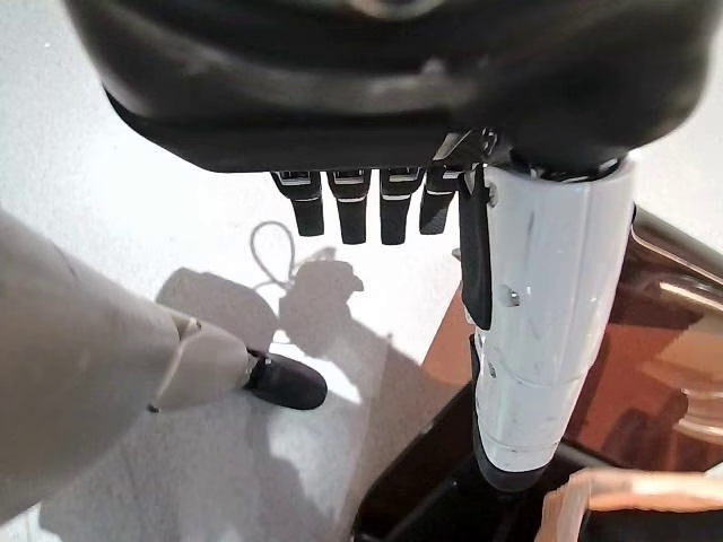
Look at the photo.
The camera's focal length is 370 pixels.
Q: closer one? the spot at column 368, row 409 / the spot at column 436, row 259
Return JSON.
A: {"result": "spot at column 368, row 409"}
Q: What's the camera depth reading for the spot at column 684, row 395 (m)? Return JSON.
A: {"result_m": 0.461}
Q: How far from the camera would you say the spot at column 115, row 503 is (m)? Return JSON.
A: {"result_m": 0.449}
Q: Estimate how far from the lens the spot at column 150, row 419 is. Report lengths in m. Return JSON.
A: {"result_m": 0.481}
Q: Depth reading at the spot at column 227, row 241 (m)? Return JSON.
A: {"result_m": 0.555}
